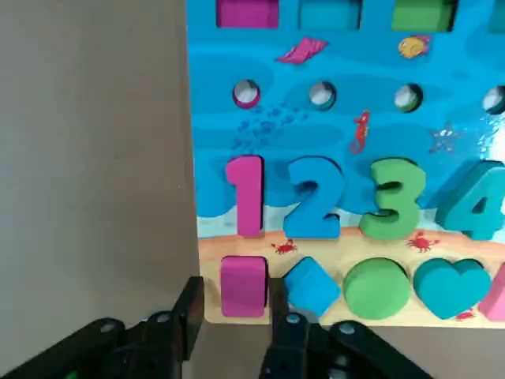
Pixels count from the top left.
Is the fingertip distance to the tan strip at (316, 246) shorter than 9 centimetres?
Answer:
yes
